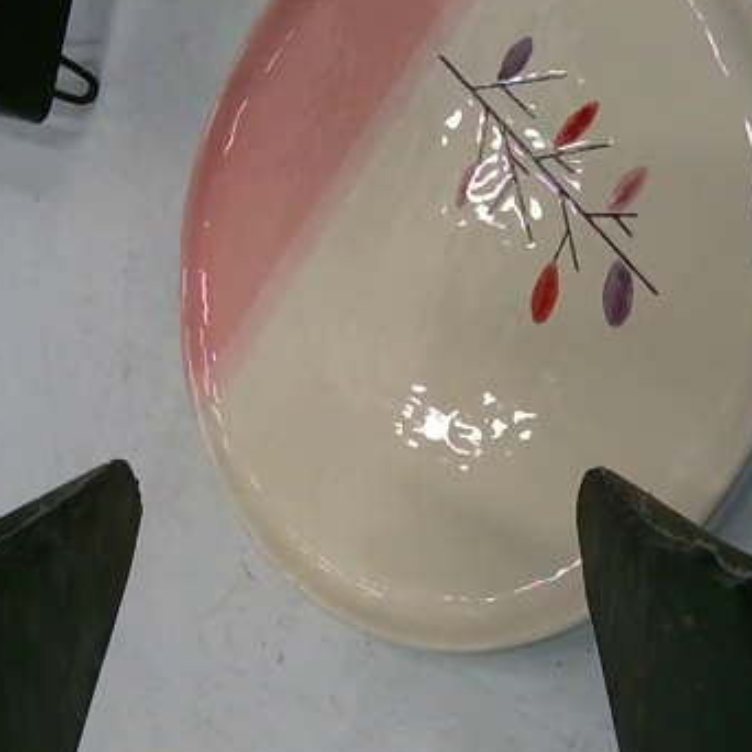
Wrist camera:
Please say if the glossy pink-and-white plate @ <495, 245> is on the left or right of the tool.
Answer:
The glossy pink-and-white plate @ <495, 245>? right.
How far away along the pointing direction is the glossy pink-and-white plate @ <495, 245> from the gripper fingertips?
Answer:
0.090 meters forward.
